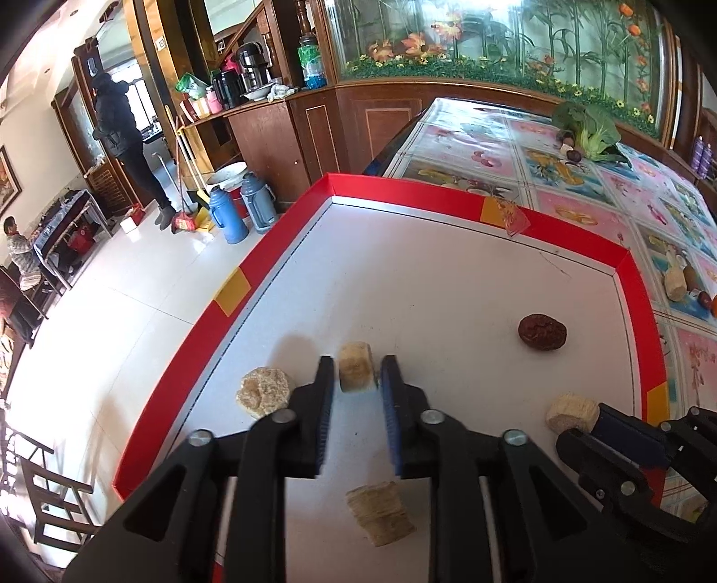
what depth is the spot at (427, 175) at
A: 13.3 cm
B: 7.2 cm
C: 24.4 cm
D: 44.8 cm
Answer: C: 24.4 cm
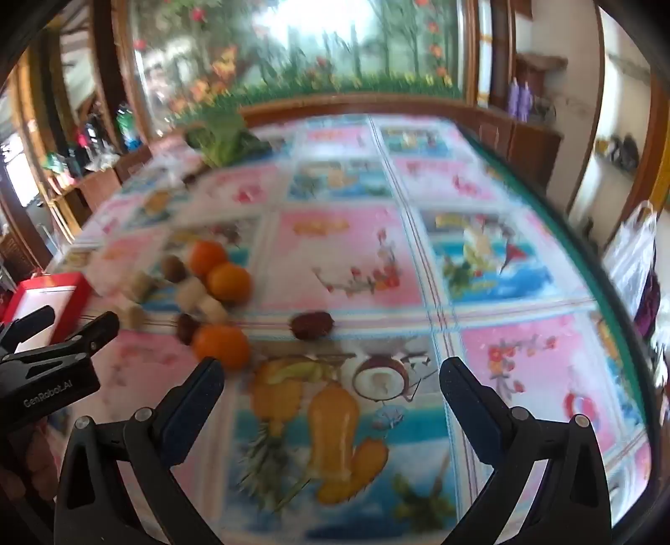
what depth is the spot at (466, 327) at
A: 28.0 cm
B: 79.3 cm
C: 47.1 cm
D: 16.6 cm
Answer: D: 16.6 cm
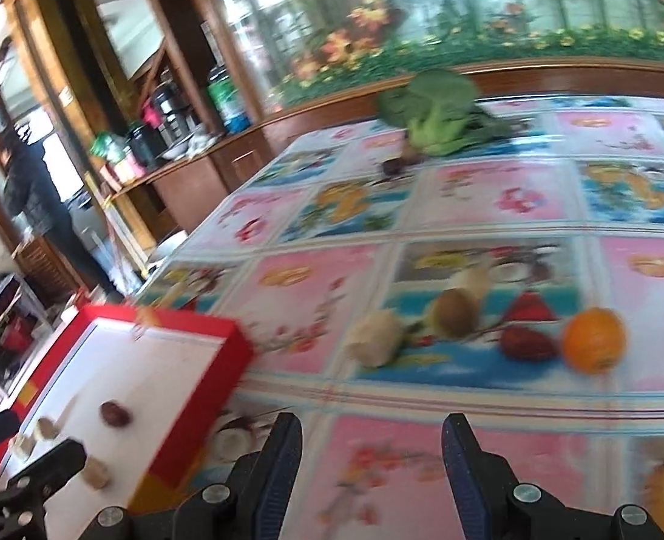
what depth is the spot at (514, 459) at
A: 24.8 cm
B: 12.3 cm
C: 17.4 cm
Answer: B: 12.3 cm
